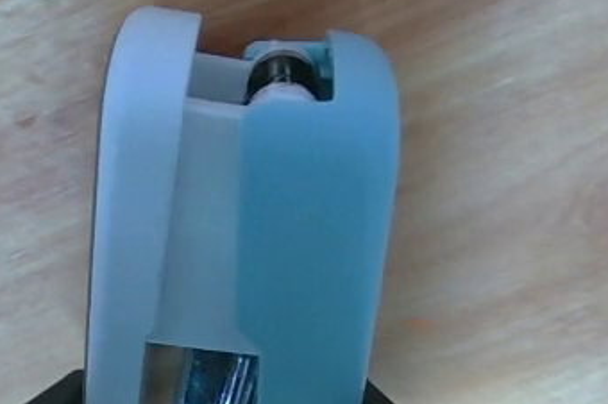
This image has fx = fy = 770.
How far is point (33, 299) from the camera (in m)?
0.144
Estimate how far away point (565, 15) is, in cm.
10.9
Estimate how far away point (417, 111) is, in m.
0.119
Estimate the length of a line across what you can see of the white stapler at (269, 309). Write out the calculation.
True span ≈ 4.1 cm
Opposite edges: (89, 290), (373, 321)
Span in the image = √((373 − 89)² + (321 − 290)²) = 286 px
